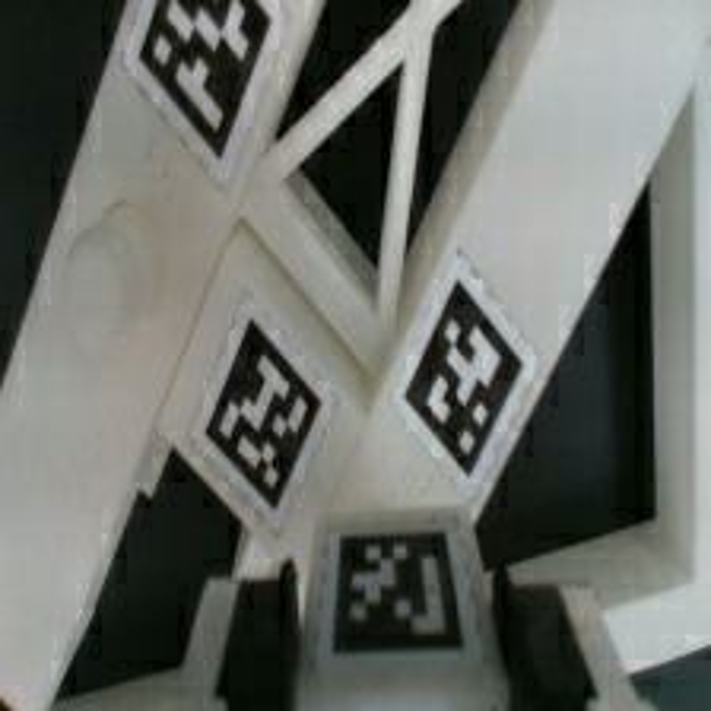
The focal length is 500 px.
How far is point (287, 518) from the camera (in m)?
0.13
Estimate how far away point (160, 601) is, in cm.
23.9
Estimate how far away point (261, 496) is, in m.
0.13
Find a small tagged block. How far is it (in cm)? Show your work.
Pixel: (468, 372)
Opposite edges: (407, 346), (517, 401)
Apparent span = √((517 − 407)² + (401 − 346)²) = 123 px
Physical span ≈ 2.8 cm
Distance = focal length × physical span / apparent span = 500 × 2.8 / 123 = 11.4 cm
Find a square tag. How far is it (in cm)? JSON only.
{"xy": [265, 414], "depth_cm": 12.2}
